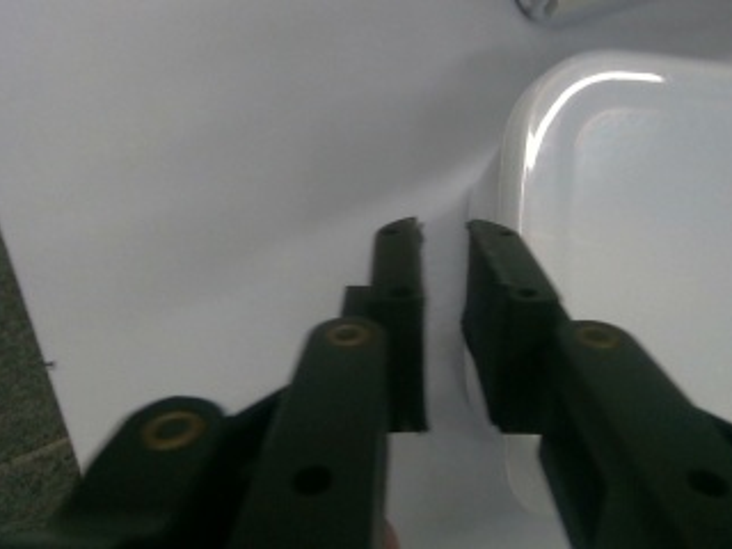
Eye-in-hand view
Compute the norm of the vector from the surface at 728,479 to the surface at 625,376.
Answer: 1.9 centimeters.
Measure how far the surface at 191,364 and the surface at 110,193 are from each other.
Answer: 6.5 centimeters.
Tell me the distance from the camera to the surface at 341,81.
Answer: 18.8 centimeters.
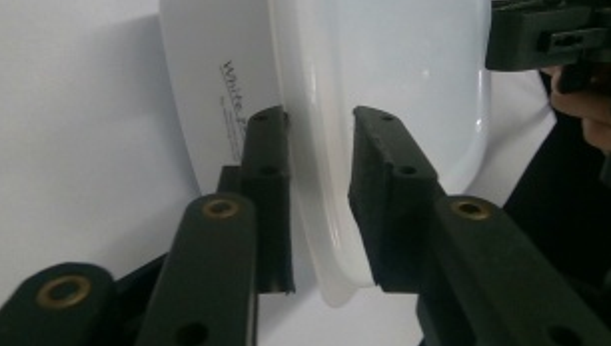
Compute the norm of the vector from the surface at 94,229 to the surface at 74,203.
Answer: 1.0 centimeters.
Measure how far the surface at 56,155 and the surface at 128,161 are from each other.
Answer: 2.2 centimeters.
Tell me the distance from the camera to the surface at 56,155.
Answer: 12.7 centimeters.
